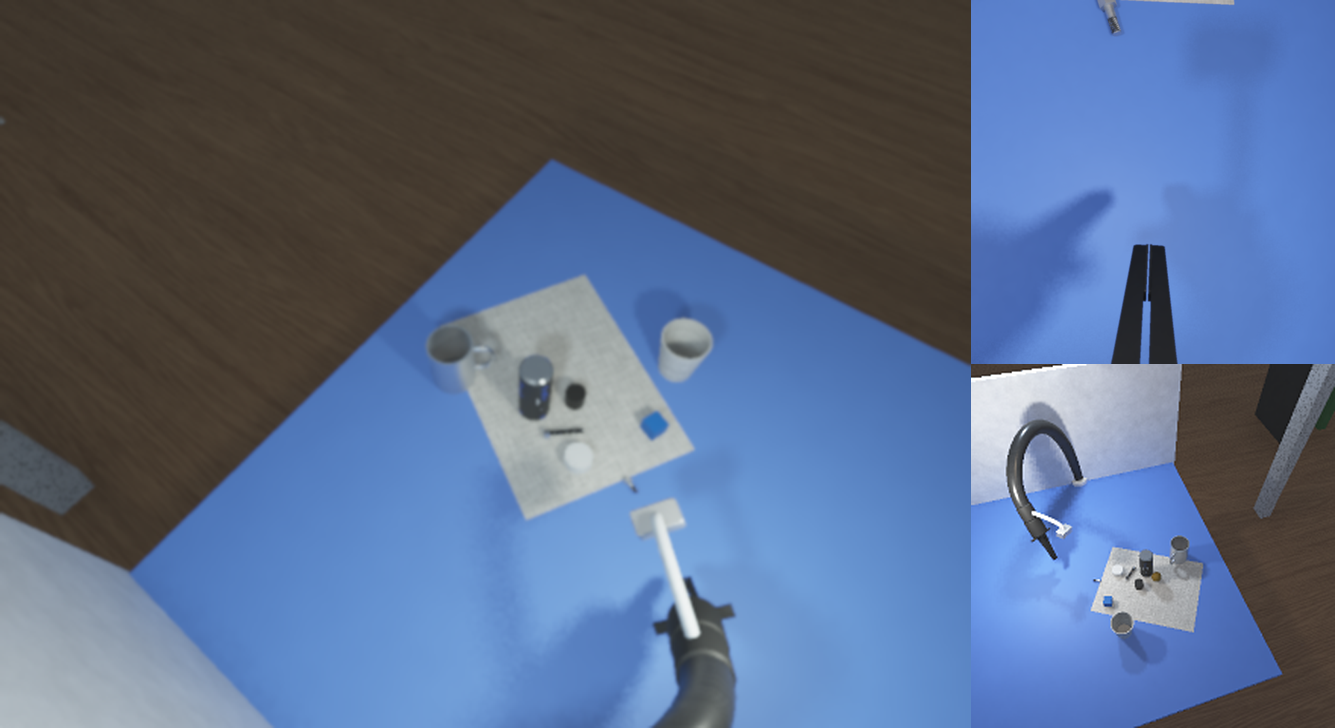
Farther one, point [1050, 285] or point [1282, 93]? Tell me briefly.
Of point [1050, 285] and point [1282, 93], the one farther from the camera is point [1282, 93].
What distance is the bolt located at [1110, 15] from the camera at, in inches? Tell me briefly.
The bolt located at [1110, 15] is at a depth of 7.6 inches.
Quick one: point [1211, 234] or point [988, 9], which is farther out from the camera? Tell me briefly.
From the camera's viewpoint, the farther of point [988, 9] and point [1211, 234] is point [1211, 234].
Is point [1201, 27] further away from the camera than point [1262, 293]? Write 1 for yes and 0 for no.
0
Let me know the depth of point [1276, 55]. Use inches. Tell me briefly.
Relative to the camera, point [1276, 55] sits at a depth of 10.3 inches.
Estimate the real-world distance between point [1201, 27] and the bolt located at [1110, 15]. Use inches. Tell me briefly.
The distance from point [1201, 27] to the bolt located at [1110, 15] is 3.5 inches.
